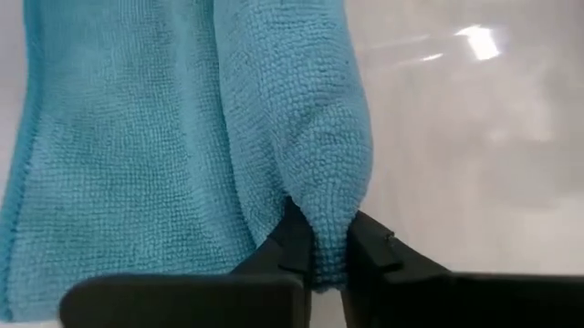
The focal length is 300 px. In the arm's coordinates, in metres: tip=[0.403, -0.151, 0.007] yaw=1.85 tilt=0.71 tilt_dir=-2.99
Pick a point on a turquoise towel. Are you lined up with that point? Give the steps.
Turquoise towel: pixel (195, 118)
Going straight down, the gripper lands at: (321, 218)
Error right in the picture: about -0.052 m
Error up in the picture: about 0.041 m
Picture right, in the arm's axes = (cos(yaw), sin(yaw)) = (cos(1.85), sin(1.85)) = (-0.276, 0.961)
Picture up, in the arm's axes = (-sin(yaw), cos(yaw)) = (-0.961, -0.276)
Move = error right * picture right + error up * picture up = -0.052 * (-0.276, 0.961) + 0.041 * (-0.961, -0.276) = (-0.025, -0.061) m
New position = tip + move = (0.403, -0.151) + (-0.025, -0.061) = (0.378, -0.212) m
Length of the move = sqrt((-0.025)^2 + (-0.061)^2) = 0.066 m
Lined up (within 0.02 m)? 0.066 >= 0.02, so no
